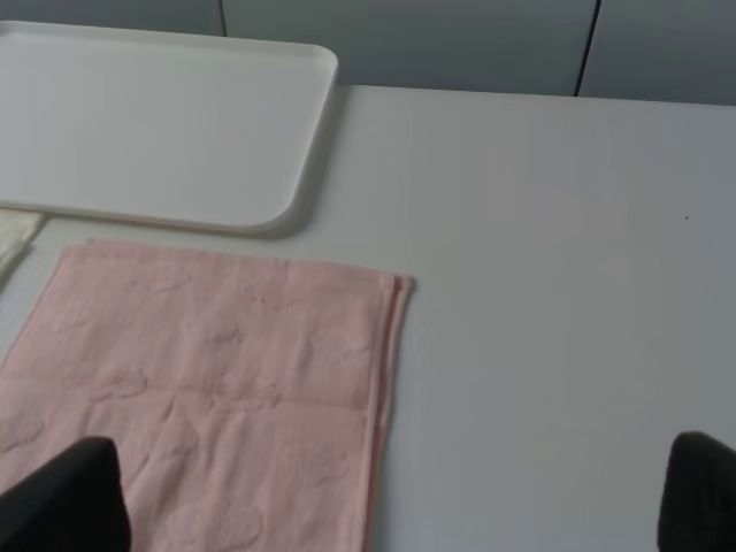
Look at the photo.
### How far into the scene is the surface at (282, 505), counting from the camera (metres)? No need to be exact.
The surface at (282, 505) sits about 0.37m away.

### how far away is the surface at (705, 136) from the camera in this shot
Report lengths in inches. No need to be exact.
About 23in.

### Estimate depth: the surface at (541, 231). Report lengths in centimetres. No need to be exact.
The depth is 51cm.

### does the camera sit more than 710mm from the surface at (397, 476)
no

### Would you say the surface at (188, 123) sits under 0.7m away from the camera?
yes

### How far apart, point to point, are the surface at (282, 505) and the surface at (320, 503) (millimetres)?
Just about 20mm.

